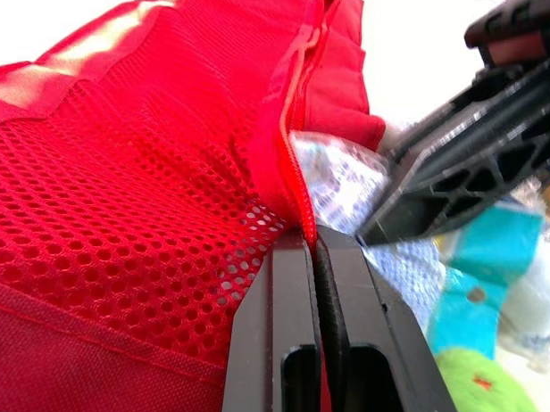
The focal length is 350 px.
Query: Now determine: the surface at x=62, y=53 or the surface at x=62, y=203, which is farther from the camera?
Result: the surface at x=62, y=53
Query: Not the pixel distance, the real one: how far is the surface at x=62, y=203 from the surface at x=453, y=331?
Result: 4.5 in
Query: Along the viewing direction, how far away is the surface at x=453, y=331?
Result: 4.0 in
